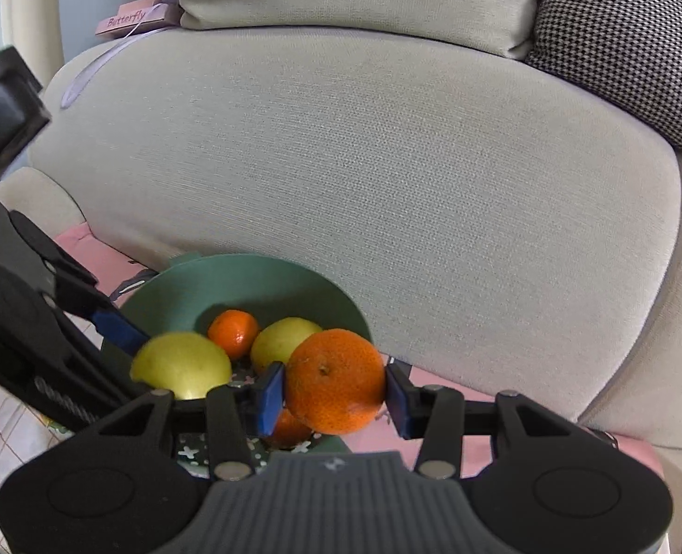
### Let me know whether the orange mandarin located at x=335, y=379 is farther from the camera than 20 cm.
No

### Distance of the held pear located at x=181, y=363 from the lens?
About 16.9 cm

### From this vantage point, how far off is the point at x=361, y=385?
About 12.3 cm

### Guess how far the point at x=198, y=112 is from the lens.
About 30.7 cm

### In the actual world, the orange mandarin located at x=335, y=379 is how far from the held pear located at x=181, y=363?
About 9.6 cm

### How far back from the lens is the point at x=284, y=246?
About 32.2 cm

### Compute the depth of the point at x=577, y=254 in camera coordinates.
About 24.3 cm

### Of the point at x=222, y=224 and the point at x=395, y=3, which is a longer way from the camera?
The point at x=222, y=224

